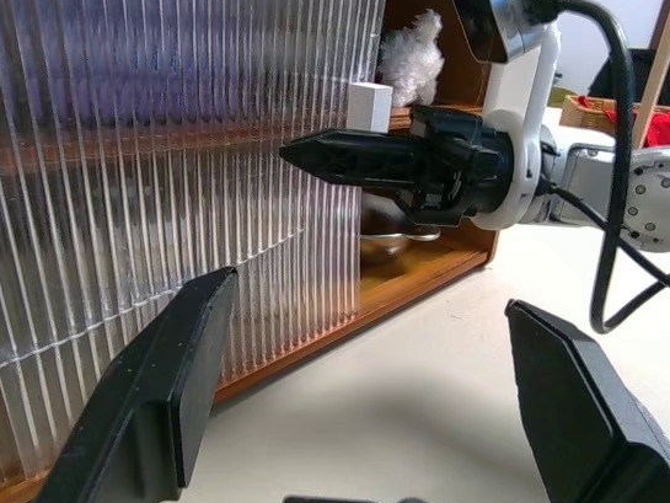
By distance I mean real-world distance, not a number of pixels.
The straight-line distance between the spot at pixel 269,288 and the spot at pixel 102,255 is 11cm.
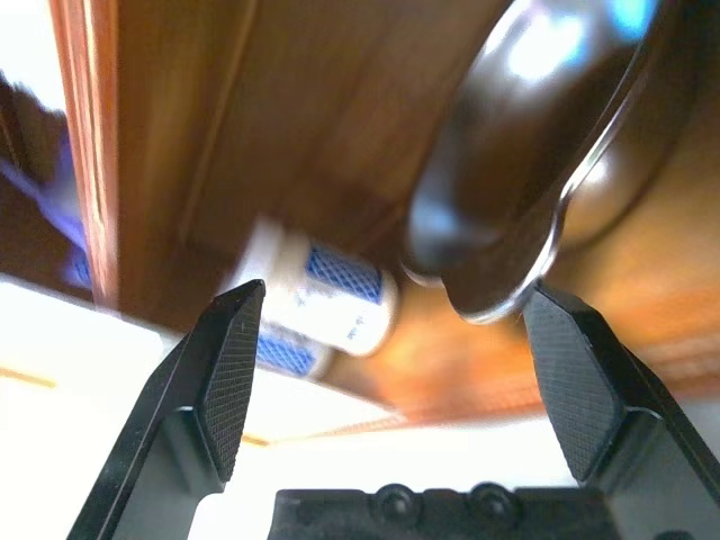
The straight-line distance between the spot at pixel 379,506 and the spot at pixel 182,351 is 4cm.
